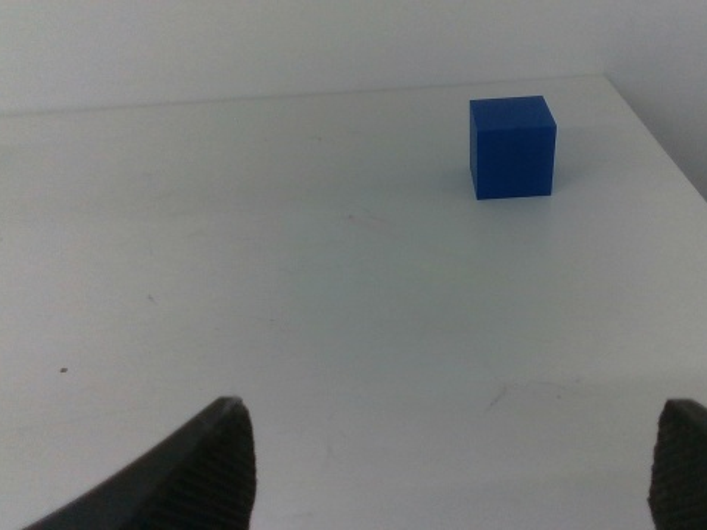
[request] Tell me how much farther the gripper must advance to line up with the blue cube. A rough figure will do.
[reply] 326 millimeters
[request] how far is the blue cube off the gripper centerline, left or right? A rough figure will do.
[reply] right 52 millimeters
[request] Self-check: in my camera frame, up or down to aim at the blue cube?
[reply] up
